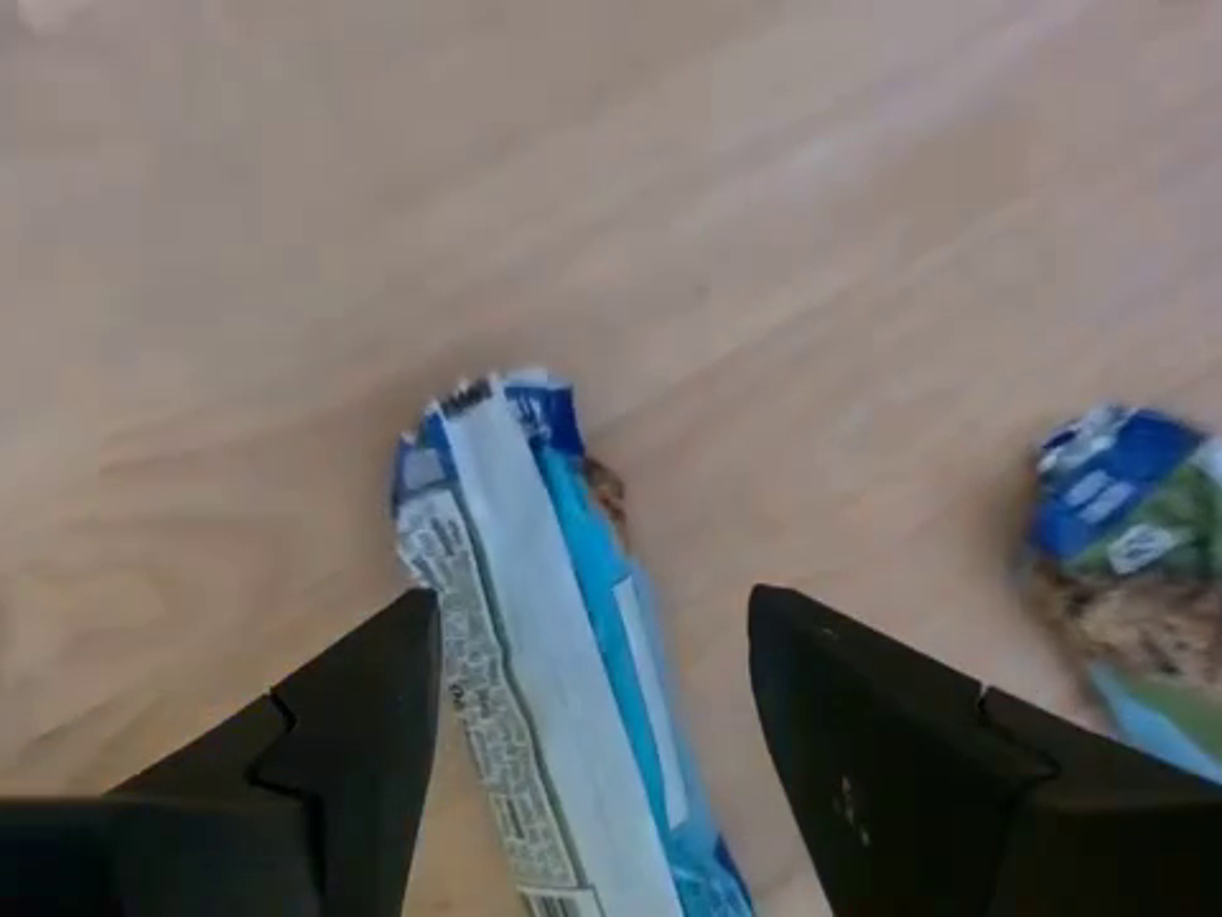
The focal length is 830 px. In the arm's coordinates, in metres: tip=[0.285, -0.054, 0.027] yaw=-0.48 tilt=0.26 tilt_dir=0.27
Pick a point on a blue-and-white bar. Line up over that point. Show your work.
Blue-and-white bar: at (546, 640)
Going straight down, the gripper lands at: (545, 556)
Gap right in the picture ≈ 0.001 m
Gap up in the picture ≈ -0.015 m
Picture right, in the arm's axes = (cos(yaw), sin(yaw)) = (cos(-0.48), sin(-0.48)) = (0.887, -0.462)
Picture up, in the arm's axes = (-sin(yaw), cos(yaw)) = (0.462, 0.887)
Move = gap right * picture right + gap up * picture up = 0.001 * (0.887, -0.462) + (-0.015) * (0.462, 0.887) = (-0.006, -0.014) m
New position = tip + move = (0.285, -0.054) + (-0.006, -0.014) = (0.279, -0.068) m
Distance to move = sqrt((-0.006)^2 + (-0.014)^2) = 0.015 m
Lined up before moving (within 0.02 m)? 0.015 < 0.02, so yes
